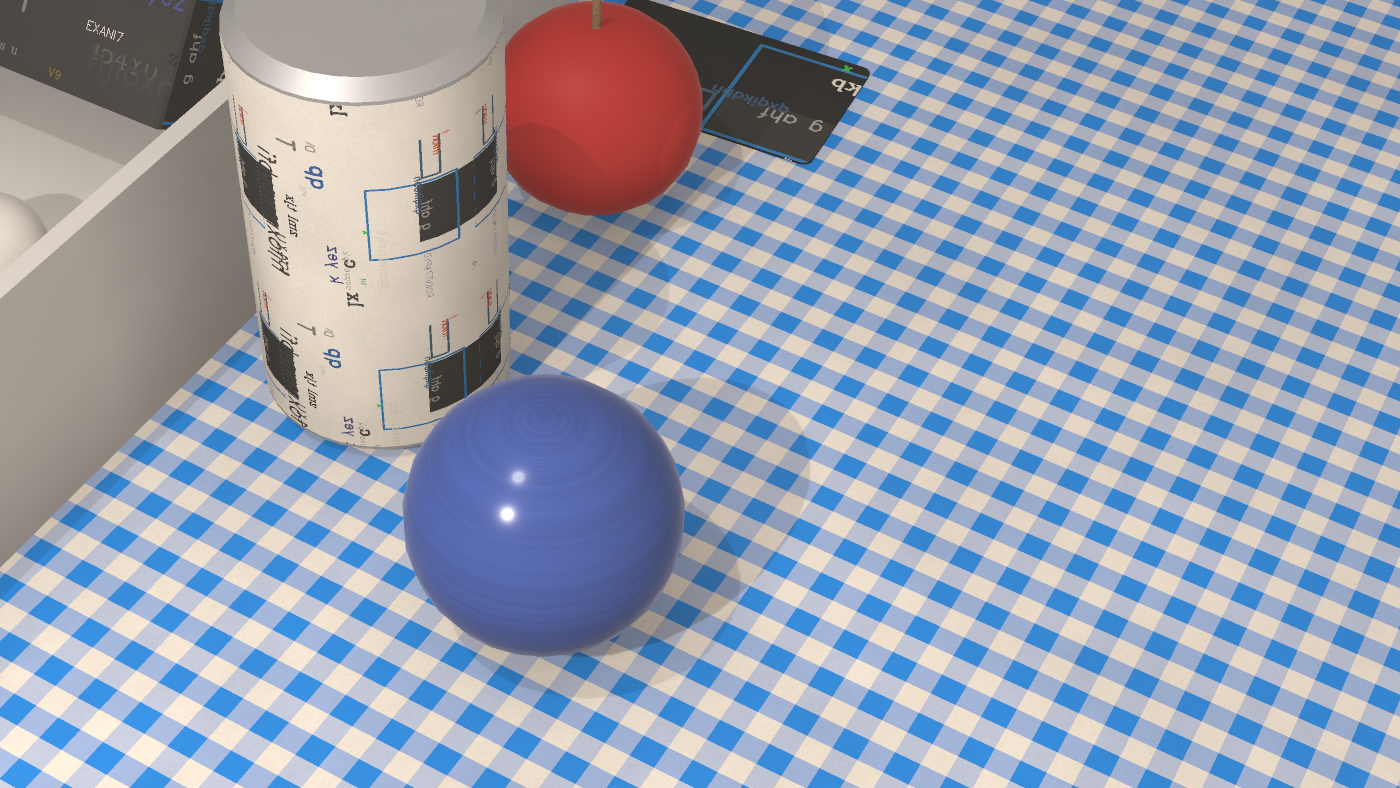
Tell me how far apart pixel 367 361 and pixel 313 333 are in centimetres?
1.5

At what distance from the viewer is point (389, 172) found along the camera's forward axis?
0.50 metres

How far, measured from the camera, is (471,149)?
50.9 centimetres

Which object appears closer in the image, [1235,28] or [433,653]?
[433,653]

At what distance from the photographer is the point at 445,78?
1.604 ft

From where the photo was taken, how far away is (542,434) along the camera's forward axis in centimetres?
48.5

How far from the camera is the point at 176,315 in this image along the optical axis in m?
0.57

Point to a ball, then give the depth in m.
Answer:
(543,515), 0.479 m

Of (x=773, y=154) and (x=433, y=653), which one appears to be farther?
(x=773, y=154)

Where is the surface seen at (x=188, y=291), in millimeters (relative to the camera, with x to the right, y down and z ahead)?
(-134, -27, 567)

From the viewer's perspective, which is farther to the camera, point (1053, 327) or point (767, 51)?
point (767, 51)

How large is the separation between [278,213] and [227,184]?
0.186 ft

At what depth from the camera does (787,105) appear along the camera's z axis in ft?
2.23

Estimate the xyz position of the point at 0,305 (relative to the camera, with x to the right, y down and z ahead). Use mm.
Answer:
(-161, -20, 496)

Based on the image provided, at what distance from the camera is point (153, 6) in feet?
1.95

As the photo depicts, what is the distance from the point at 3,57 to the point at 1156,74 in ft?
1.17

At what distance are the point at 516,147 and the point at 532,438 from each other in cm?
14.8

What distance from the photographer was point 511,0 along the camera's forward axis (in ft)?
2.21
